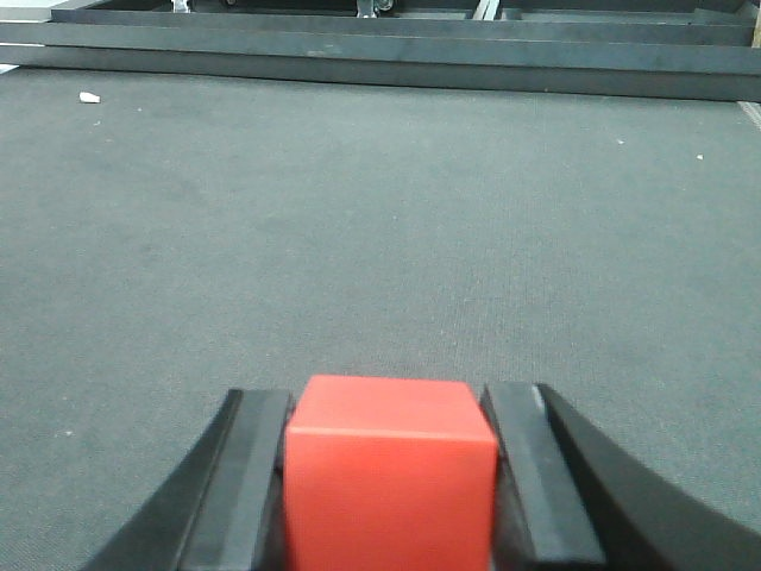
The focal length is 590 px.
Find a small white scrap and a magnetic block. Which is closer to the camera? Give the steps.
Small white scrap: at (88, 98), depth ≈ 93.6 cm
Magnetic block: at (392, 457), depth ≈ 9.9 cm
Compare the depths: 9.9 < 93.6
Answer: magnetic block
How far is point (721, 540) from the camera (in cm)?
6.9
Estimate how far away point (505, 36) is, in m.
0.993
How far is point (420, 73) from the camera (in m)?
0.937
